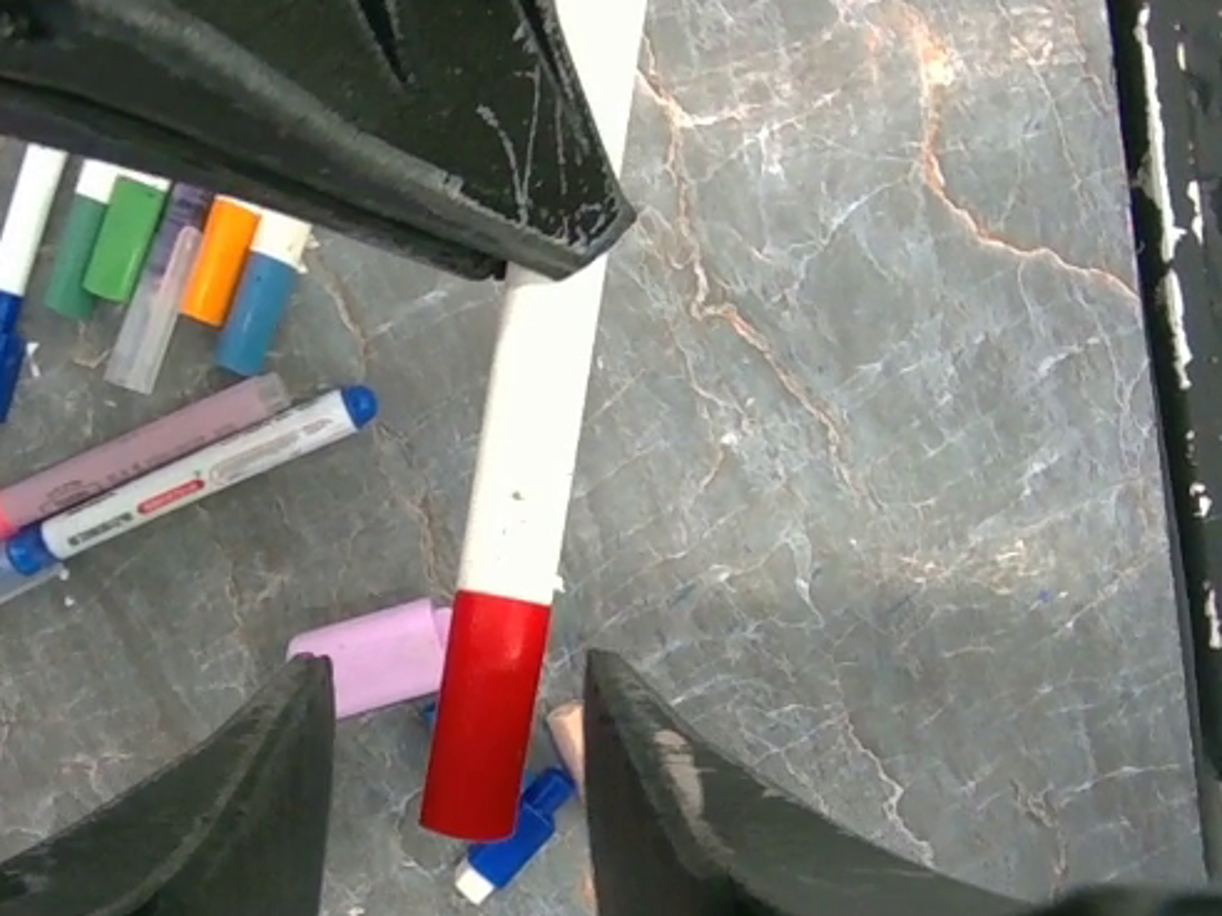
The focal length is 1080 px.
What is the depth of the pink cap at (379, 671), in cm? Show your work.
Real size ≈ 2.3 cm
Edges: (364, 615), (389, 704)
Size in pixels = √((389 − 364)² + (704 − 615)²) = 92 px
Distance from the camera = focal length × real size / size in pixels = 1080 × 2.3 / 92 = 27.0 cm
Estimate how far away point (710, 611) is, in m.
0.285
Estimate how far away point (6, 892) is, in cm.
7.3
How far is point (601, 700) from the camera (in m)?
0.123
